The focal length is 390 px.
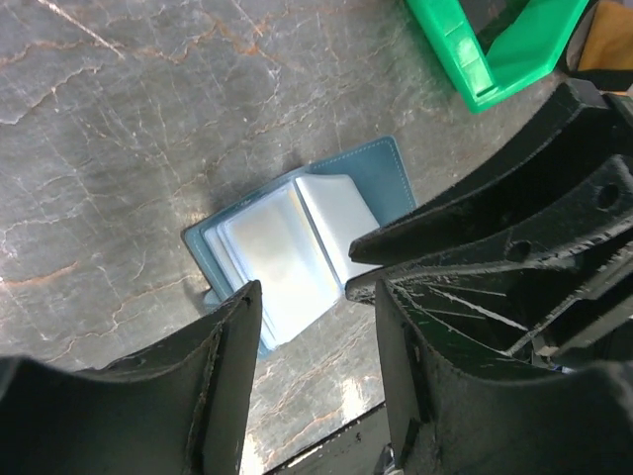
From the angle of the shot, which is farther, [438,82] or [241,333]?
[438,82]

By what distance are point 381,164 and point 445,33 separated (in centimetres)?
11.3

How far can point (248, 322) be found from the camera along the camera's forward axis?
11.8 cm

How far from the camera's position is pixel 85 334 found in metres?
0.211

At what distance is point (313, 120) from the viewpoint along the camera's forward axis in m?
0.282

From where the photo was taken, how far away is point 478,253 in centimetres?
14.8

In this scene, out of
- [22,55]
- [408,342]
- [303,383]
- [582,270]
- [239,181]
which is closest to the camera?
[408,342]

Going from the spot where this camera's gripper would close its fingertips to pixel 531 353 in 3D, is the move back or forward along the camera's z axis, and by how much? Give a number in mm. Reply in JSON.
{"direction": "forward", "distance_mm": 20}

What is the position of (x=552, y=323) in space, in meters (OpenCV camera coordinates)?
(0.097, 0.036, 0.162)

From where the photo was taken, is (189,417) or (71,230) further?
(71,230)

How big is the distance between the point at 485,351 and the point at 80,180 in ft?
0.692

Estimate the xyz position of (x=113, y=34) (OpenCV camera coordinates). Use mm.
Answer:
(-113, -110, 206)

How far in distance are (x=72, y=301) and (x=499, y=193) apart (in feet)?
0.723

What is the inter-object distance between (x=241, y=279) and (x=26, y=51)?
0.162m

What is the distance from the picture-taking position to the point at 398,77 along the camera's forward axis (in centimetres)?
32.6

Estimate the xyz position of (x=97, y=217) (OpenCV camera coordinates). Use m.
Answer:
(-0.123, -0.012, 0.210)

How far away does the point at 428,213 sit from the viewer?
176mm

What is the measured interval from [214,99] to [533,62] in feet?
0.869

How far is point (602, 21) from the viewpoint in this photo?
505mm

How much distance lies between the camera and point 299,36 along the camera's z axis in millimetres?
269

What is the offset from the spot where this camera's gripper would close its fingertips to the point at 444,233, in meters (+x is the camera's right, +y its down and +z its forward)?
(0.060, -0.022, 0.034)

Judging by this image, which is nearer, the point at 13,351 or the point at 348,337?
the point at 13,351

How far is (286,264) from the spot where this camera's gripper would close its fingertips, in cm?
11.7

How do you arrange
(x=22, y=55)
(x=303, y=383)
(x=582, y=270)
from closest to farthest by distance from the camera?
(x=582, y=270) < (x=22, y=55) < (x=303, y=383)

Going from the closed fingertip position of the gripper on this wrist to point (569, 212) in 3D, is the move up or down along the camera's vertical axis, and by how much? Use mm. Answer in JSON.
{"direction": "up", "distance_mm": 28}

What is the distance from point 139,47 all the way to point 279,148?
0.330 feet

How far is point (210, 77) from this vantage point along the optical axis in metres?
0.237
